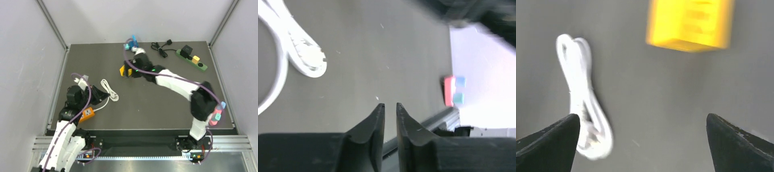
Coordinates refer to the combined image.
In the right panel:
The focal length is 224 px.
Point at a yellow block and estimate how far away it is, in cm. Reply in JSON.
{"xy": [690, 14], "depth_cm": 23.1}
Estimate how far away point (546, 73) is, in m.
0.37
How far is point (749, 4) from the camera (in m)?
0.27
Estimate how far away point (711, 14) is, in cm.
24.4
